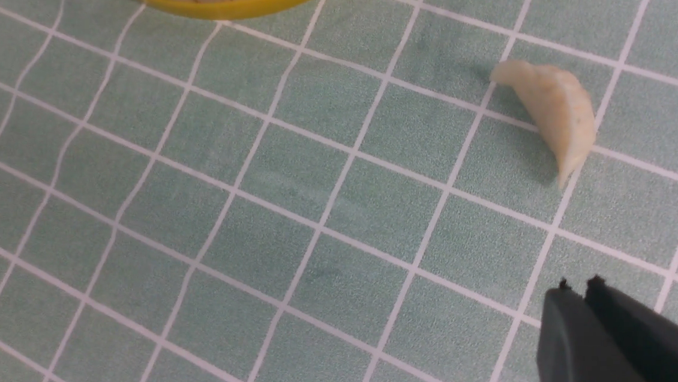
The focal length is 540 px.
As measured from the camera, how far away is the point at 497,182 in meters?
0.246

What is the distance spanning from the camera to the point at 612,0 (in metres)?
0.251

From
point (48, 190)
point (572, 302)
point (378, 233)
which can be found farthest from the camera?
point (48, 190)

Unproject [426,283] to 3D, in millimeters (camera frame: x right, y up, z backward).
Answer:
(40, -42, -244)

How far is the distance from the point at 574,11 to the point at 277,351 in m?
0.212

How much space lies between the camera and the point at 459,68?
262mm

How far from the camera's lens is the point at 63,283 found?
291 millimetres

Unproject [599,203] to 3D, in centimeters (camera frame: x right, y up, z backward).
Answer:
(11.3, -0.6, -23.3)

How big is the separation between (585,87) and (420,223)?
9.8 cm

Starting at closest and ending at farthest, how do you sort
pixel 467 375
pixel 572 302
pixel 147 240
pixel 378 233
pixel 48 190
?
pixel 572 302
pixel 467 375
pixel 378 233
pixel 147 240
pixel 48 190

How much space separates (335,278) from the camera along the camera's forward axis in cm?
25.5

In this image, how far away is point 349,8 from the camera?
0.284m

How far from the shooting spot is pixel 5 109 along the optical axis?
325 millimetres

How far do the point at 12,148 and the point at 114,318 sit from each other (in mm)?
119

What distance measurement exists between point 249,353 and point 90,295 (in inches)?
3.63

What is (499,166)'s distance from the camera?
0.247 meters

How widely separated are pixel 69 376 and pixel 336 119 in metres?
0.185

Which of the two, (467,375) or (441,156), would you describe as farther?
(441,156)

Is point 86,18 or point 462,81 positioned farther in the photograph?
point 86,18

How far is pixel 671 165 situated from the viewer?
0.752 feet

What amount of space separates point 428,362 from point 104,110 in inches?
8.58

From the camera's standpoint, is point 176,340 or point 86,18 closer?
point 176,340

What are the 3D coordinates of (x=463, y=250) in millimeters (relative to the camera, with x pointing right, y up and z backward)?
(56, -27, -243)
